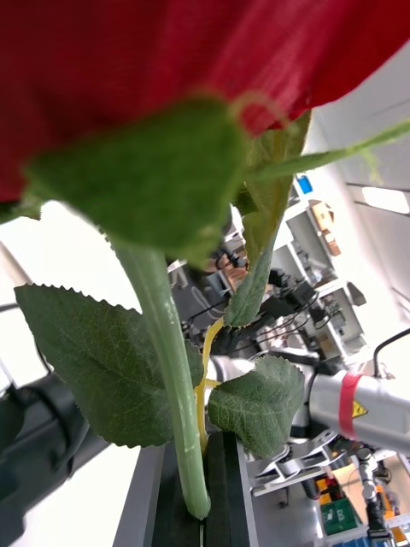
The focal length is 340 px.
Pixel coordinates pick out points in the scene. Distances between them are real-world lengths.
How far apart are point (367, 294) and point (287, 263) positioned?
1502mm

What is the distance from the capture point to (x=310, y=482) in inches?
129.90

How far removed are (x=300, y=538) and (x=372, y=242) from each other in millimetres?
4288

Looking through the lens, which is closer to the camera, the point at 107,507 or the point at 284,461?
the point at 107,507

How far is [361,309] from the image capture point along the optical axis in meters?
5.756

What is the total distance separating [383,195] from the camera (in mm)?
4481

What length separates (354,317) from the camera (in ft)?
19.122

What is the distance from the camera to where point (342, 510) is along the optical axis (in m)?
4.161

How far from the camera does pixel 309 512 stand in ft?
13.249

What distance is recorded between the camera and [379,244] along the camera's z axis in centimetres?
540.1

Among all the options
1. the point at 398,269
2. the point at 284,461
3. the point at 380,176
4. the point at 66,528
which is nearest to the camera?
the point at 66,528

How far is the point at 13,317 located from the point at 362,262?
589.7 centimetres

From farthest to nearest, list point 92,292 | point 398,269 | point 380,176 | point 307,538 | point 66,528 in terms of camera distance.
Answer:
point 398,269 → point 380,176 → point 307,538 → point 92,292 → point 66,528

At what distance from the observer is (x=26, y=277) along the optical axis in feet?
2.071

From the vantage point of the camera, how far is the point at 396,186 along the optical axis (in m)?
4.203

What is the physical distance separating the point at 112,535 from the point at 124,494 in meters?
0.069

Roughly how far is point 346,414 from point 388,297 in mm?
6117

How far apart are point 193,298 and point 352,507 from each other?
3.319 meters

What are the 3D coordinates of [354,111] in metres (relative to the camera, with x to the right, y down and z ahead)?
(1.967, -2.106, 4.303)

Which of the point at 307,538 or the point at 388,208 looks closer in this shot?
the point at 307,538

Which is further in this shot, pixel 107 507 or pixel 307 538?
pixel 307 538

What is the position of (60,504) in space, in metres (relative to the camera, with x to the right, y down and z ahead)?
(-0.206, 0.333, 0.477)

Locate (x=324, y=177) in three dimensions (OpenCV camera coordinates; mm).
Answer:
(1931, -1541, 5328)
